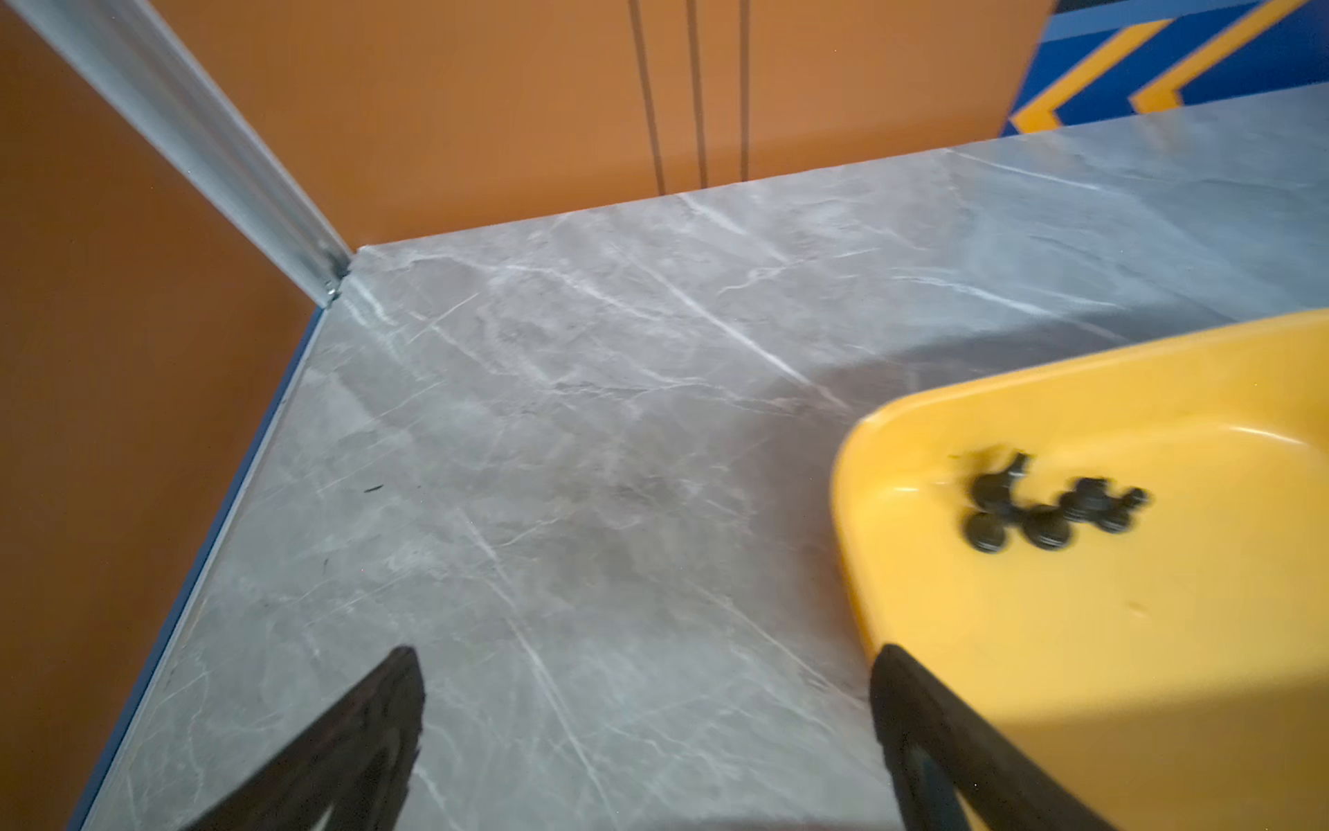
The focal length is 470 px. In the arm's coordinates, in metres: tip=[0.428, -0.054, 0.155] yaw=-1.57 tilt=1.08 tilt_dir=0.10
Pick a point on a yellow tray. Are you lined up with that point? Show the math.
Yellow tray: at (1137, 650)
Going straight down, the gripper lands at: (697, 715)
Error right in the image ≈ 0.181 m
Error up in the image ≈ 0.018 m
Image right, in the arm's axes = (cos(yaw), sin(yaw)) = (cos(-1.57), sin(-1.57)) = (0.001, -1.000)
Image up, in the arm's axes = (-sin(yaw), cos(yaw)) = (1.000, 0.001)
Move = error right × image right + error up × image up = 0.181 × (0.001, -1.000) + 0.018 × (1.000, 0.001) = (0.018, -0.181) m
Target = tip + move = (0.428, -0.054) + (0.018, -0.181) = (0.446, -0.235) m
Distance to move = √(0.018² + (-0.181)²) = 0.182 m
Lined up (within 0.02 m)? 0.182 ≥ 0.02, so no
